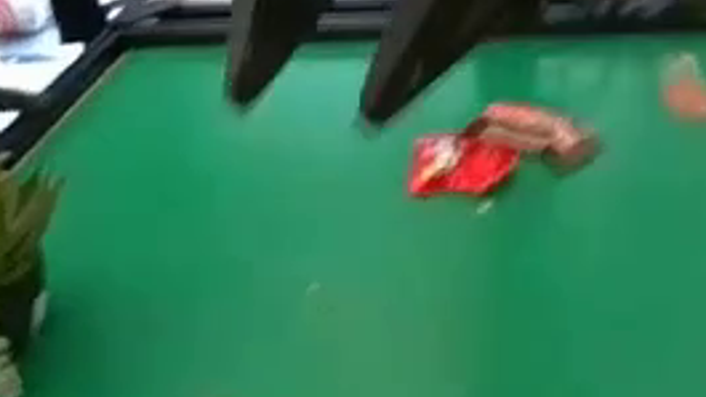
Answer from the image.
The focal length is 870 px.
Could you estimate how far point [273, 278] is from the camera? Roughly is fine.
51 centimetres

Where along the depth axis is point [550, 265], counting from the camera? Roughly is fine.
50 centimetres

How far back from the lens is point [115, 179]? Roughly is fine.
64 centimetres

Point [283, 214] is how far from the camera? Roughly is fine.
57 centimetres

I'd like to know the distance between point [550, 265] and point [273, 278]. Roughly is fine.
16 centimetres

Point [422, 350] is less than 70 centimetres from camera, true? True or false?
true

